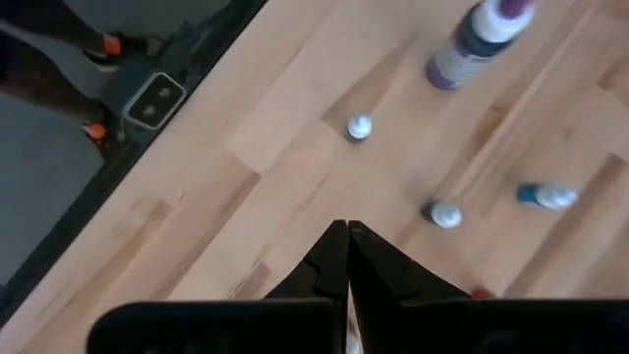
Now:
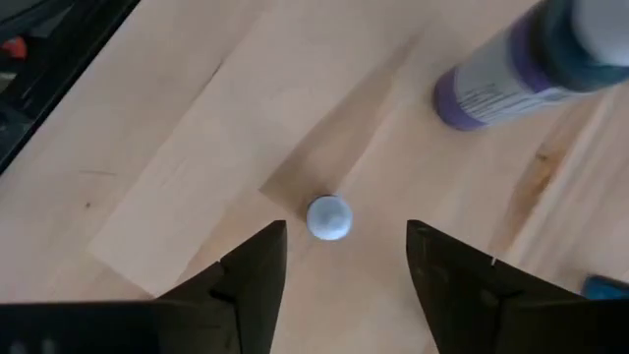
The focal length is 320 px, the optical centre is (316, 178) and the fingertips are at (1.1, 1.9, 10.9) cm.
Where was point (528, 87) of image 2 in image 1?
[463, 56]
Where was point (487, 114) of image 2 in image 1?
[451, 76]
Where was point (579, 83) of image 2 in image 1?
[481, 52]
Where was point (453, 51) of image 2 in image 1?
[437, 38]
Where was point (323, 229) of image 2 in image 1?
[355, 129]
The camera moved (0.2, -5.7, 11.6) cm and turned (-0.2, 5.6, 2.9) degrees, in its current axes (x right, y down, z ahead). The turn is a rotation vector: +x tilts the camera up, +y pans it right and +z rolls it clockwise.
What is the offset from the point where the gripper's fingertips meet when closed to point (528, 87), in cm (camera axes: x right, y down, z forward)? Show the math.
Match in image 1: (463, 56)
Lens distortion: small
Without the rotation = (463, 56) rotated by (0.2, -5.6, -2.9) degrees = (421, 53)
Parallax in x = 421 - 528 = -107 px
Pixels from centre = 421 - 316 = 105 px
Depth = (focal length * move right - pixels from centre * move ahead) / parallax = (320 * 0.2 - 105 * 11.6) / (-107) = (64 - 1218) / (-107) = -1154 / (-107) = 10.8 cm
Right of the camera = (x - centre x) * depth / focal length = (528 - 316) * 10.8 / 320 = 7.2 cm
Down from the camera = (y - centre y) * depth / focal length = (87 - 178) * 10.8 / 320 = -3.1 cm
From the fingertips = (right, down, depth) - fingertips = (7.2, -3.1, 10.8) - (1.1, 1.9, 10.9) = (6.1, -5.0, -0.1) cm
Between the fingers? no
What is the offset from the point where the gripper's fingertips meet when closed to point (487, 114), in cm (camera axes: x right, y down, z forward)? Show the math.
Match in image 1: (451, 76)
Lens distortion: small
Without the rotation = (451, 76) rotated by (0.2, -5.6, -2.9) degrees = (411, 73)
Parallax in x = 411 - 487 = -76 px
Pixels from centre = 411 - 316 = 95 px
Depth = (focal length * move right - pixels from centre * move ahead) / parallax = (320 * 0.2 - 95 * 11.6) / (-76) = (64 - 1102) / (-76) = -1038 / (-76) = 13.7 cm
Right of the camera = (x - centre x) * depth / focal length = (487 - 316) * 13.7 / 320 = 7.3 cm
Down from the camera = (y - centre y) * depth / focal length = (114 - 178) * 13.7 / 320 = -2.7 cm
From the fingertips = (right, down, depth) - fingertips = (7.3, -2.7, 13.7) - (1.1, 1.9, 10.9) = (6.2, -4.6, 2.8) cm
Between the fingers? no
